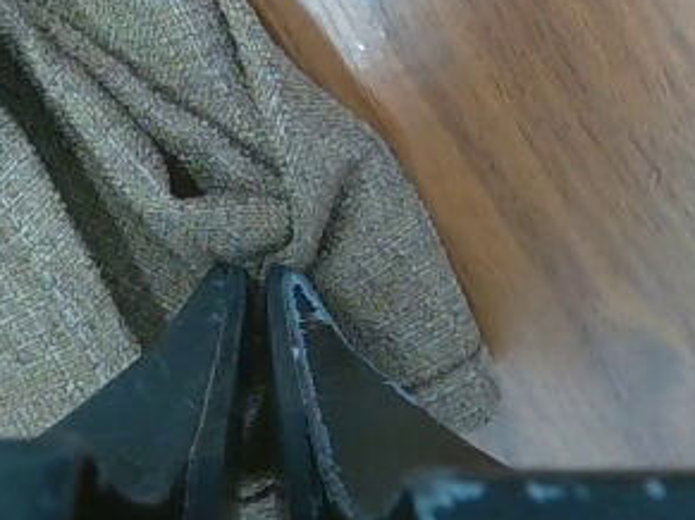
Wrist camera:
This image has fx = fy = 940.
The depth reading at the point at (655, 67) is 13cm.
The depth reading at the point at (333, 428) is 9cm.
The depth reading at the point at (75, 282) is 14cm.
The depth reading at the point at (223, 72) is 14cm.
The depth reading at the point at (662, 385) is 15cm.
